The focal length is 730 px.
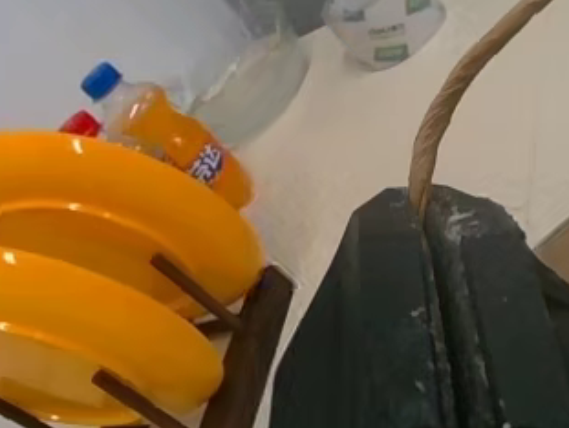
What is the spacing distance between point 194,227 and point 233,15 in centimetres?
49.0

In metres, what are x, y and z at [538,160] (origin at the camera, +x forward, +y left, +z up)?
(0.395, -0.144, 0.030)

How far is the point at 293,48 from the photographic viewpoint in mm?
686

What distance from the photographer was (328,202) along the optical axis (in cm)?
51.5

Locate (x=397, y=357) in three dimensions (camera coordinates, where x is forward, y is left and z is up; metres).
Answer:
(0.063, -0.010, -0.012)

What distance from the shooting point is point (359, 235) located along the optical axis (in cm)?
8.3

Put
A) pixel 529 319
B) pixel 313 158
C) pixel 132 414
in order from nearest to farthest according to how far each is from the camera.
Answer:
pixel 529 319 < pixel 132 414 < pixel 313 158

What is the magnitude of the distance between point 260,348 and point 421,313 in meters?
0.38

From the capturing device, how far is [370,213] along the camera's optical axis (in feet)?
0.29

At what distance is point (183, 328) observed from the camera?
362 millimetres

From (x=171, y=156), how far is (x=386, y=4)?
204 millimetres

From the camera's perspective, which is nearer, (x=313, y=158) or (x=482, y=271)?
(x=482, y=271)

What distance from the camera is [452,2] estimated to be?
585mm

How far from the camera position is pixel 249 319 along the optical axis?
0.45 m

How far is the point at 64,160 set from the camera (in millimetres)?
375

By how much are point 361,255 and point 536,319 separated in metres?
0.02

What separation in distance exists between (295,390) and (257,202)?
51.4cm

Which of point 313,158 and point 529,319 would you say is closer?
point 529,319

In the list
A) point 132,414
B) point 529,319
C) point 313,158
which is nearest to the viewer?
point 529,319

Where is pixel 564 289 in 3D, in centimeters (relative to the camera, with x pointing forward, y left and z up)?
(7.0, -2.8, -0.8)

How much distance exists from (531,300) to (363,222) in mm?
24

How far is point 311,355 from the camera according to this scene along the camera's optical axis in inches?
2.73
